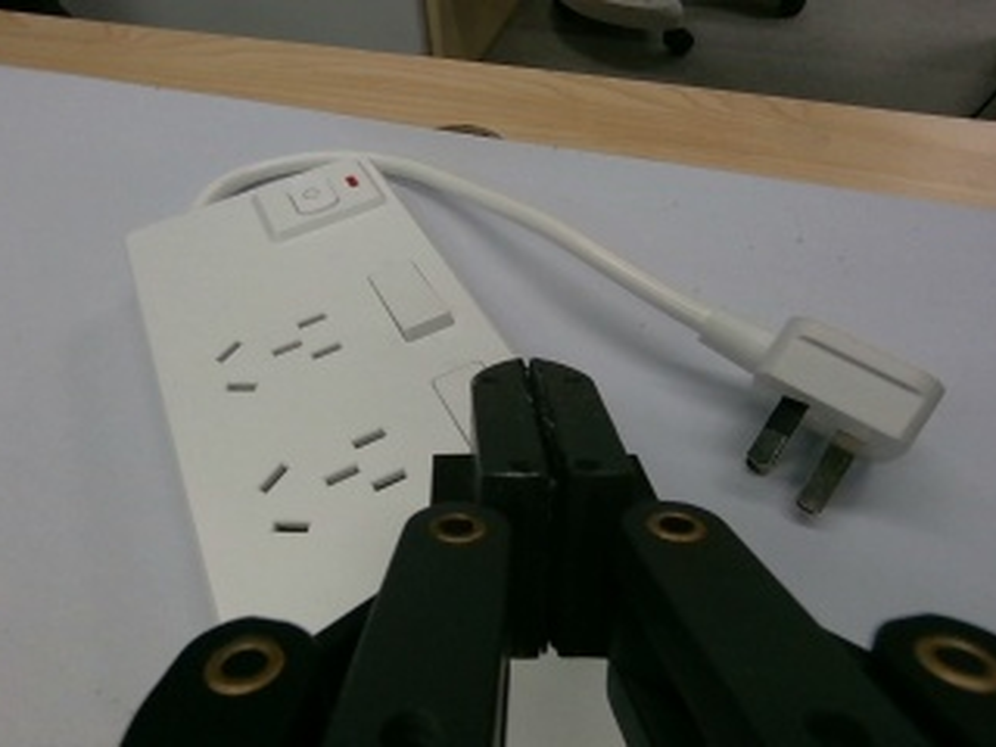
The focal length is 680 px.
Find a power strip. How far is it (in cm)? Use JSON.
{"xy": [294, 406], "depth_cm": 16.5}
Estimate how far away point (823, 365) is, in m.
0.150
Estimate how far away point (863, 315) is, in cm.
20.3
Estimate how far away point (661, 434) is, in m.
0.182
